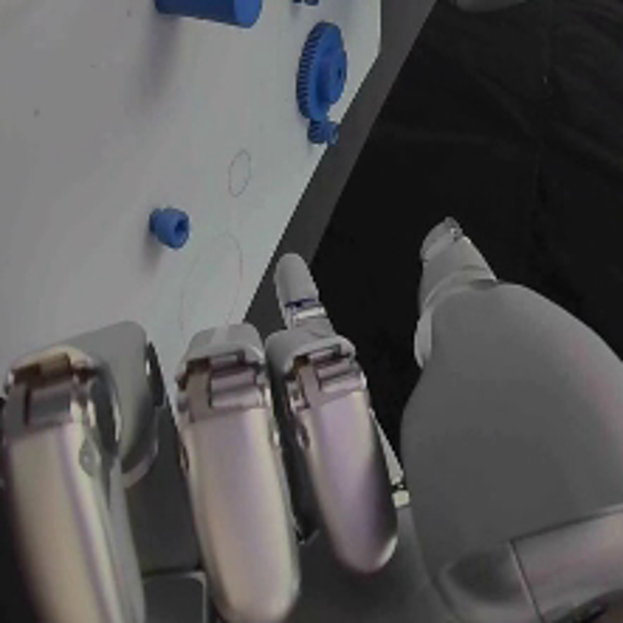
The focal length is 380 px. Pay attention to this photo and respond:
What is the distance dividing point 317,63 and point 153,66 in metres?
0.150

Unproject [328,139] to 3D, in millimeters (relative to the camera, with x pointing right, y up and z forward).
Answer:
(11, 112, 297)

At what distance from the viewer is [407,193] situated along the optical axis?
787mm

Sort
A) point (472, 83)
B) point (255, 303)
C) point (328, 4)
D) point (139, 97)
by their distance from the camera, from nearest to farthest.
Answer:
point (139, 97) → point (328, 4) → point (255, 303) → point (472, 83)

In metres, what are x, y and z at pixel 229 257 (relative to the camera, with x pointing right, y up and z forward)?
(-0.054, 0.027, 0.248)

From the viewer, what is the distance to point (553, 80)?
898mm

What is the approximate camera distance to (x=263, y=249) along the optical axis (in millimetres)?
290

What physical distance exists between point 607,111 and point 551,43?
290mm

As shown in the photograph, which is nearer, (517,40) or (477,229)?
(477,229)

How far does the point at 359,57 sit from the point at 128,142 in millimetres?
288

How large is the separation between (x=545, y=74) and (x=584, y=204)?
415 millimetres

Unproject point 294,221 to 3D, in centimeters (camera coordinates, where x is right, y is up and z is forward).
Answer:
(-1.6, 6.5, 34.4)

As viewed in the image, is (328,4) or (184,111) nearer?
(184,111)

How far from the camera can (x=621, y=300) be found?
2.145 ft

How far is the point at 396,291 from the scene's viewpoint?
0.711 meters

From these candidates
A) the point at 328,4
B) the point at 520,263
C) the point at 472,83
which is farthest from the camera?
the point at 472,83

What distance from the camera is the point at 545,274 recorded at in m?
0.698

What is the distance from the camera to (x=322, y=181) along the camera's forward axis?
38.2 cm

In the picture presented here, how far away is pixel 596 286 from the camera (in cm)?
67.3

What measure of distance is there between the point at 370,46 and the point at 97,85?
332 mm

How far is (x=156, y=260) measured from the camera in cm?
16.7

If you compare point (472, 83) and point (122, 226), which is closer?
point (122, 226)

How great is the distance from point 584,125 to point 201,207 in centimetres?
110.9
